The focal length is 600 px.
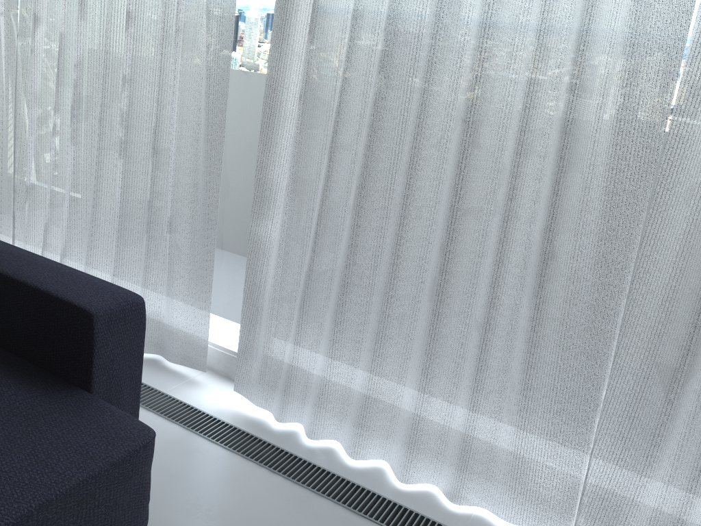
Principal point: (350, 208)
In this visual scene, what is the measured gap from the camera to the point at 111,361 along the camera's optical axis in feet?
5.00

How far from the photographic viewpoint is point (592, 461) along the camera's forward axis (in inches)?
60.1

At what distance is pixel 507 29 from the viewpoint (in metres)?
1.51

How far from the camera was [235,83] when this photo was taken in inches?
83.2

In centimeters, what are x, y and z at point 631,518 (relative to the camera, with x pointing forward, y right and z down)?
(148, 69, 76)

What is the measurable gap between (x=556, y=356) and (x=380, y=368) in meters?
0.50

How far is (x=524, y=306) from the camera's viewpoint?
157 cm

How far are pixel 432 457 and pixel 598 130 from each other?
3.35 ft

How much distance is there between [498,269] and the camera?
1.57 meters

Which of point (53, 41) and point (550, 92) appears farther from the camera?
point (53, 41)

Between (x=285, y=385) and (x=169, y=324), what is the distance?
56cm

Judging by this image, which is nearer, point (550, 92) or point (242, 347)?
point (550, 92)

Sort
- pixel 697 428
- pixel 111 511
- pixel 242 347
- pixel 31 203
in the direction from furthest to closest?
pixel 31 203 > pixel 242 347 > pixel 697 428 > pixel 111 511

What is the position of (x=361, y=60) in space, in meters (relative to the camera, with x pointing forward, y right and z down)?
(1.72, 0.03, -0.42)

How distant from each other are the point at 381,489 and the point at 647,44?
1364 millimetres

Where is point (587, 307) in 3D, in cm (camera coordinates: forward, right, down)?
(149, 59, 24)

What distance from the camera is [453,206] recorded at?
5.19 feet

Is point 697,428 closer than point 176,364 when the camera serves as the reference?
Yes

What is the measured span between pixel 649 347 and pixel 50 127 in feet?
7.50

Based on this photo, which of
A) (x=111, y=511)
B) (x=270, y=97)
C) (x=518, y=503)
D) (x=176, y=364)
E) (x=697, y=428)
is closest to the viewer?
(x=111, y=511)

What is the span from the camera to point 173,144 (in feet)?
6.83

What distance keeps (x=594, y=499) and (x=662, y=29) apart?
3.80 ft

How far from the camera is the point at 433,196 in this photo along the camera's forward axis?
5.53 feet
